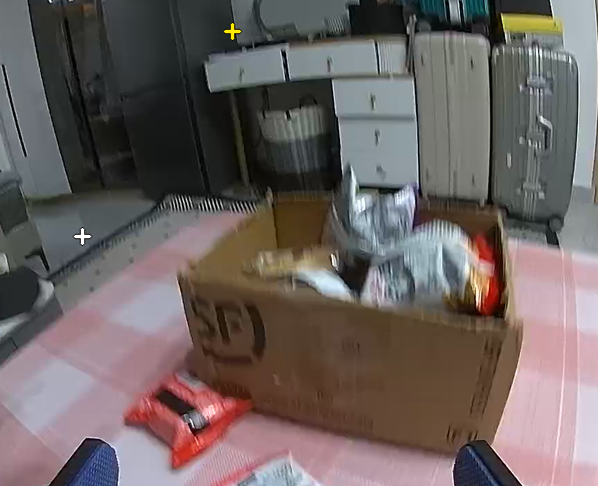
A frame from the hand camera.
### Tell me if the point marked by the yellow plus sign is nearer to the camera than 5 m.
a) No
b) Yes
b

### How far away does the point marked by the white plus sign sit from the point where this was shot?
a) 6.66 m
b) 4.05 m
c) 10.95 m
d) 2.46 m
d

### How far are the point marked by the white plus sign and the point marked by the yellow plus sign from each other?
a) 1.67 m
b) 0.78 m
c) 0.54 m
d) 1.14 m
a

